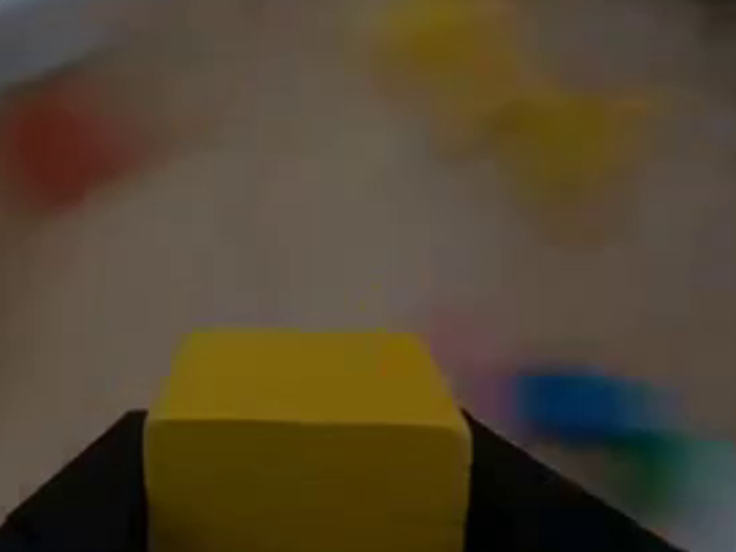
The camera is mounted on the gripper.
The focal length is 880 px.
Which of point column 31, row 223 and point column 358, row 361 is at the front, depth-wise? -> Point column 358, row 361 is the nearer one.
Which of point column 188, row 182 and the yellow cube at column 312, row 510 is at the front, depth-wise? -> The yellow cube at column 312, row 510 is the nearer one.
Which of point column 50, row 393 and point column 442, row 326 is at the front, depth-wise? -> Point column 50, row 393 is the nearer one.
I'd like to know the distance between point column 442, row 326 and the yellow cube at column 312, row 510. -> Around 36.4 centimetres.
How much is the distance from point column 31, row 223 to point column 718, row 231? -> About 38.1 centimetres, straight-line.
